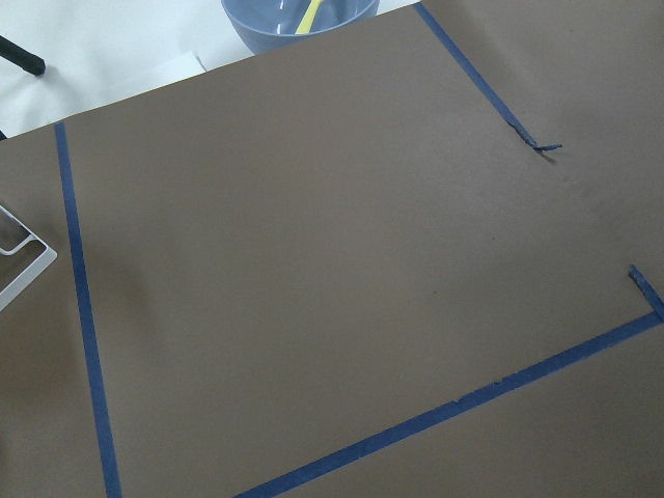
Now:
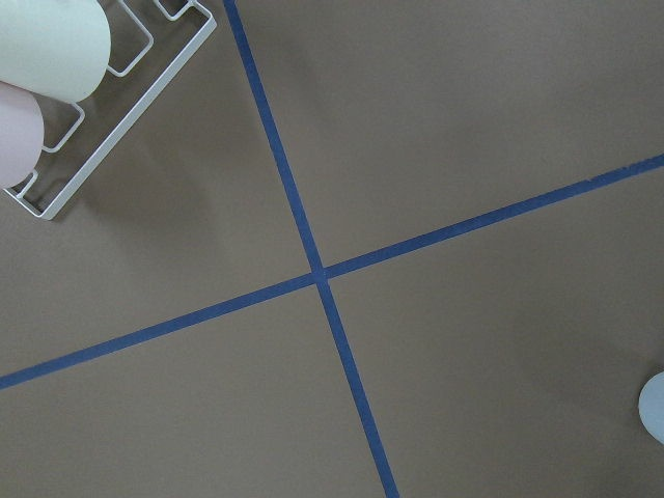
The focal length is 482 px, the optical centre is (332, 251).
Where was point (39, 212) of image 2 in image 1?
out of view
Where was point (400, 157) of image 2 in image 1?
[236, 387]
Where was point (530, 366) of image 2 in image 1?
out of view
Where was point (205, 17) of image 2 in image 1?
[45, 249]
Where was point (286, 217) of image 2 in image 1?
[94, 471]
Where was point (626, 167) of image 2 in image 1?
[499, 385]
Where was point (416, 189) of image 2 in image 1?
[253, 426]
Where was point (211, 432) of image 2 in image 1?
out of view
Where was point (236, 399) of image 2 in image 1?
out of view
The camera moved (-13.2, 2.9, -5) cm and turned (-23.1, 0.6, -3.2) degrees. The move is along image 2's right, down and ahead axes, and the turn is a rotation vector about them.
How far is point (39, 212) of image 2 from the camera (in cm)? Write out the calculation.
Same point in image 1: out of view, so can't triangulate
Depth by eye ≈ 41.6 cm
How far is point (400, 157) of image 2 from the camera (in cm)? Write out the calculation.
Same point in image 1: (236, 387)
Lens distortion: small
Corrected for the turn = (236, 387) rotated by (23.1, -0.6, 3.2) degrees = (232, 183)
Shift in x = 232 - 400 = -168 px
Pixels from centre = 232 - 332 = -100 px
Depth = (focal length × move right - pixels from centre × move ahead) / shift = (482 × (-13.2) - (-100) × (-5)) / (-168) = (-6362.4 - 500) / (-168) = -6862.4 / (-168) = 40.8 cm
